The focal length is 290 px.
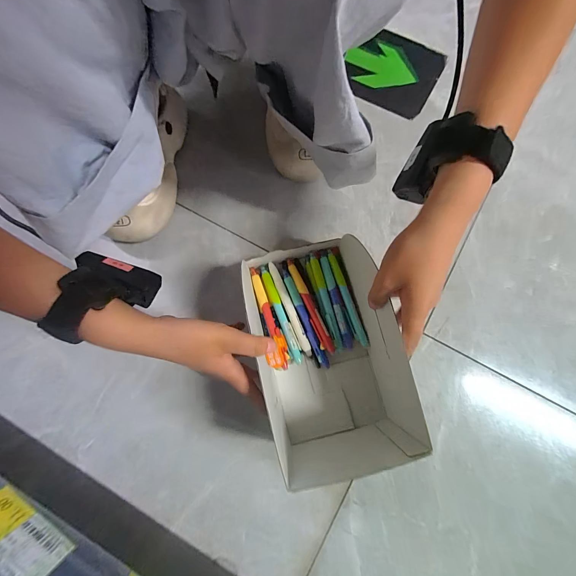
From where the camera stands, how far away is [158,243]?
1.471 ft

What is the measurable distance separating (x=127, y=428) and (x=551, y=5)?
576 mm

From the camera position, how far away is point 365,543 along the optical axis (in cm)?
34.5

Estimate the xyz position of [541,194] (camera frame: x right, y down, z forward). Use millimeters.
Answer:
(402, -148, 456)

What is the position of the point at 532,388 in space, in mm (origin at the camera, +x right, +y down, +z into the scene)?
(331, 136, 382)

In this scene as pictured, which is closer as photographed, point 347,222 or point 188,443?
point 188,443

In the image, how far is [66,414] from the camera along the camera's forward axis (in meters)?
0.392

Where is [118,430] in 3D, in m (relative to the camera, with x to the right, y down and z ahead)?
(-0.223, 0.188, 0.383)

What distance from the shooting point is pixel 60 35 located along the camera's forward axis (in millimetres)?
164

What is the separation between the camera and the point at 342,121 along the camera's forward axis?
0.218 meters

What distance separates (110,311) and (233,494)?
28.5 cm

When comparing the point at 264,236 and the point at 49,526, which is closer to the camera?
the point at 49,526

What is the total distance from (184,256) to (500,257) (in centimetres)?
47.5

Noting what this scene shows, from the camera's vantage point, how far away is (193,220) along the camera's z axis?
45.2 cm

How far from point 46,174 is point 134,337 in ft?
0.415

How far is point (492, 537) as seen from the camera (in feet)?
1.117

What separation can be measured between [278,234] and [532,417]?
42.3cm

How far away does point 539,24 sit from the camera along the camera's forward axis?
20.6 centimetres

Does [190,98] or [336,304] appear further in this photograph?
[190,98]

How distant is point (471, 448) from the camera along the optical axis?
363mm

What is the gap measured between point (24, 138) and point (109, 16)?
9.0 cm

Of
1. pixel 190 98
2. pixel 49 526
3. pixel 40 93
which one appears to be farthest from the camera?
pixel 190 98

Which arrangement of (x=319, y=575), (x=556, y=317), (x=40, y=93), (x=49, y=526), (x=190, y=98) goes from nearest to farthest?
1. (x=40, y=93)
2. (x=49, y=526)
3. (x=319, y=575)
4. (x=556, y=317)
5. (x=190, y=98)
